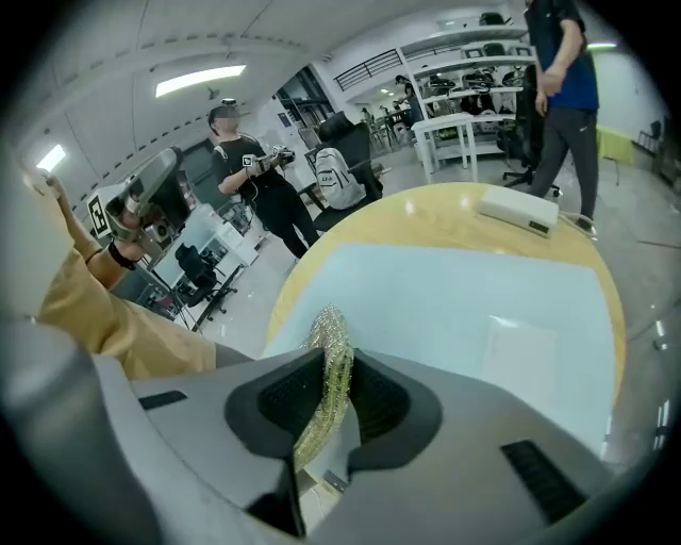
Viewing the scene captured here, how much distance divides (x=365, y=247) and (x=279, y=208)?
1.191m

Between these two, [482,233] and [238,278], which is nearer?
[482,233]

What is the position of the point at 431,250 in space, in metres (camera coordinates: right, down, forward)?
(0.103, -0.022, 0.164)

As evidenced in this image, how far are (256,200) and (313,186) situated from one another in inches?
19.90

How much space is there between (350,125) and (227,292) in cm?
285.7

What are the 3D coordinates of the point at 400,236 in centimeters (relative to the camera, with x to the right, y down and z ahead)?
(12.2, -6.6, 30.5)

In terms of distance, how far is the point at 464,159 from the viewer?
1649 mm

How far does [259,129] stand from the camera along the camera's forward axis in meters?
2.934

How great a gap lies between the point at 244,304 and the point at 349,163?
2097mm

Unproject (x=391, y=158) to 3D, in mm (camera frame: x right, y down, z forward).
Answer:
(1096, -2384, 2917)

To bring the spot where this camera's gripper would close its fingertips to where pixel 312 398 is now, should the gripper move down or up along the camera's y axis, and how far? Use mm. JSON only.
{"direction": "down", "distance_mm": 26}

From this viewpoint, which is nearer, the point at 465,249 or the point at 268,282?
the point at 465,249

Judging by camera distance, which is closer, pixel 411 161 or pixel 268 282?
pixel 268 282

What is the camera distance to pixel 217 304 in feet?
7.735

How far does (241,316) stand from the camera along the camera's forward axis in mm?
1816

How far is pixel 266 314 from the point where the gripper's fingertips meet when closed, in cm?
175.8

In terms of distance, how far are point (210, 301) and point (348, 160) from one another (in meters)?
2.885

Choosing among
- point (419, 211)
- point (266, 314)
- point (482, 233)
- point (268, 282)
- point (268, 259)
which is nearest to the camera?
point (482, 233)

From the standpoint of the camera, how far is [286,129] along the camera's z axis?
352.2cm

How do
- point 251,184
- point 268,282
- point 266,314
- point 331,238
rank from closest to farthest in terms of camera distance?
point 331,238 → point 251,184 → point 266,314 → point 268,282

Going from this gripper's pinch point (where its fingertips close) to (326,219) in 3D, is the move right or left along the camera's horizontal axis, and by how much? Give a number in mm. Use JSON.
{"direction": "left", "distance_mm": 103}

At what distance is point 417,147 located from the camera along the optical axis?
2.153 m

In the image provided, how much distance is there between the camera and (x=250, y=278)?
240.6 cm

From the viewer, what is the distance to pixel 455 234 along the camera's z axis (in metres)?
0.242

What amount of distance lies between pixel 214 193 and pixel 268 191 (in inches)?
110.00

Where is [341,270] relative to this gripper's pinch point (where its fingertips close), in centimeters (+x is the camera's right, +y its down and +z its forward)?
(0.9, -5.2, 9.9)

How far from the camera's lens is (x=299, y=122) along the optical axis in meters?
4.021
